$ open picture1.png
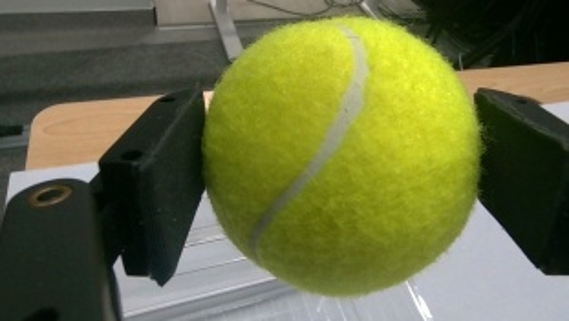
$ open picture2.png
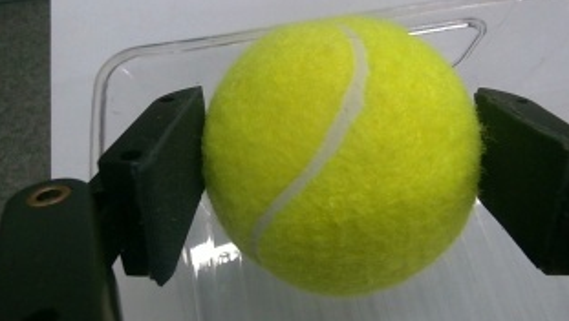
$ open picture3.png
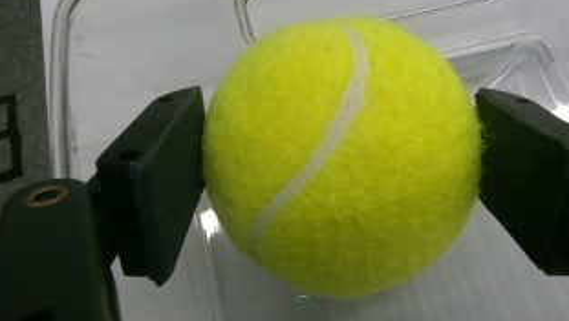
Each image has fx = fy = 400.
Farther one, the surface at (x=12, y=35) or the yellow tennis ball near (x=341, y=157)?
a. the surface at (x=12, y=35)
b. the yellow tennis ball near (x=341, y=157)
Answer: a.
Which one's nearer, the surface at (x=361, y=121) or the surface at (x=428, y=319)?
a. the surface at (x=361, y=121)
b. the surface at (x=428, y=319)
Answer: a.
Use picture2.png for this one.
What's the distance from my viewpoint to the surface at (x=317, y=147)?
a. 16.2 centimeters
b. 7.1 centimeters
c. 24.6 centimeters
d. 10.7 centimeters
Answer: b.
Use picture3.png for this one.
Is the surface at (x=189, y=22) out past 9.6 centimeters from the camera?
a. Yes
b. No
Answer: a.
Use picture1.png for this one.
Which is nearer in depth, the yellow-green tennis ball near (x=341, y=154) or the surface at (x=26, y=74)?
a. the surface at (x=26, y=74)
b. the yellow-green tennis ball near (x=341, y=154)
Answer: b.
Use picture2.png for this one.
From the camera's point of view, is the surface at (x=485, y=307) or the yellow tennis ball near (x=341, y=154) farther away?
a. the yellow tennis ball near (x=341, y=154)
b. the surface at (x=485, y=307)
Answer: b.
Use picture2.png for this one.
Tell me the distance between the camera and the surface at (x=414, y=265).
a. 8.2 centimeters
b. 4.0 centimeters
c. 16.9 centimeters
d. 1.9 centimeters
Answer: a.
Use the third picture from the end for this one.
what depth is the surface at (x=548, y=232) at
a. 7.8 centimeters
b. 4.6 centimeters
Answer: a.
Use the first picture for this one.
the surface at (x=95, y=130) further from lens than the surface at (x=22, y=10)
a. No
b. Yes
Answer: a.
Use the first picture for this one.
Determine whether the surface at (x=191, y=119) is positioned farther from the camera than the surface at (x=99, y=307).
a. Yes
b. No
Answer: a.
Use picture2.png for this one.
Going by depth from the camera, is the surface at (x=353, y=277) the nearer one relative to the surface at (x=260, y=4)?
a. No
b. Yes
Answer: b.
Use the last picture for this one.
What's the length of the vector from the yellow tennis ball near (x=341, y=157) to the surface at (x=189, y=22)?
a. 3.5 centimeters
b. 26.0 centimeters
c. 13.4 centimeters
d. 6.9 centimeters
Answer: c.
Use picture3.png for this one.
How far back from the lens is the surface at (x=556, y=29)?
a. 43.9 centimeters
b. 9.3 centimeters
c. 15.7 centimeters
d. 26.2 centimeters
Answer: c.
